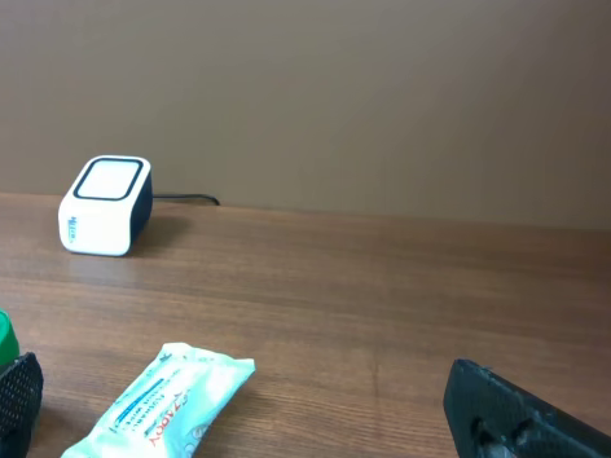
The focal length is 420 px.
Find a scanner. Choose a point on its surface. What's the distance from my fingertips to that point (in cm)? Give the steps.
Where the fingertips would meet: pixel (242, 377), depth ≈ 9.5 cm
Scanner: pixel (104, 205), depth ≈ 49.0 cm
Forward = object depth − fingertip depth = 49.0 − 9.5 = 39.5 cm
Right of the fingertips ≈ -16.2 cm
Down from the fingertips ≈ -5.6 cm
Distance = √(forward² + right² + down²) = √(39.5² + (-16.2)² + (-5.6)²) = 43.1 cm
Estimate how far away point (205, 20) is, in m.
0.53
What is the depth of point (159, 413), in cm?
25.1
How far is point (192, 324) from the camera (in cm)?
39.5
